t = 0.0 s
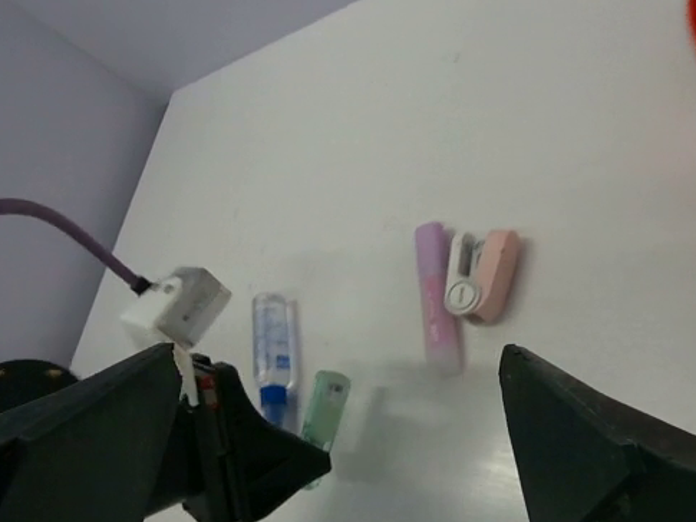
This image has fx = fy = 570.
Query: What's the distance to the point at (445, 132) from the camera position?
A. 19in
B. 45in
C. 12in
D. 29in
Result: A
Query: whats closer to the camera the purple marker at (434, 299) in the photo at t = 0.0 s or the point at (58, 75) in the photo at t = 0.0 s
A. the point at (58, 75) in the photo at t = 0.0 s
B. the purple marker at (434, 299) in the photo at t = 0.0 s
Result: B
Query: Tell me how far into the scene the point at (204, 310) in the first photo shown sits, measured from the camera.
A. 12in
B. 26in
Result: A
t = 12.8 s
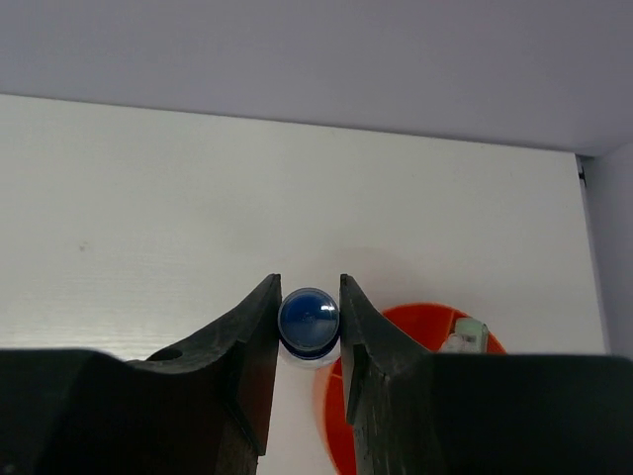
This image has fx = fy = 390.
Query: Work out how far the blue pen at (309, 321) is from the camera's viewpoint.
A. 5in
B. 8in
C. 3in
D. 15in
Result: A
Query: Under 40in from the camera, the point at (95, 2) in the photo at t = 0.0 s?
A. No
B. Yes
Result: B
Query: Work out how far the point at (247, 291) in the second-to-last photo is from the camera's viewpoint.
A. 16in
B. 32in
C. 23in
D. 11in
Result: C
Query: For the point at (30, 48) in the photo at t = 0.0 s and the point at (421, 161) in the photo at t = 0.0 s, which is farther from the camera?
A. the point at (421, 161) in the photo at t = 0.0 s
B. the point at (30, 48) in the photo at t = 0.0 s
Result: B
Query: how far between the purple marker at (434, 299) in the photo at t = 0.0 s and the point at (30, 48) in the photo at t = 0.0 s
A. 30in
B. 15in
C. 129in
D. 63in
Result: A
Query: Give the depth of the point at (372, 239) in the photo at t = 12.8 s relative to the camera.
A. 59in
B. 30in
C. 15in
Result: C
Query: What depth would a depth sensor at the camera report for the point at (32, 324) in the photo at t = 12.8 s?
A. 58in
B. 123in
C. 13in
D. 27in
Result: C
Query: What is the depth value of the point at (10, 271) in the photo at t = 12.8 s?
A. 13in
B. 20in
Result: A
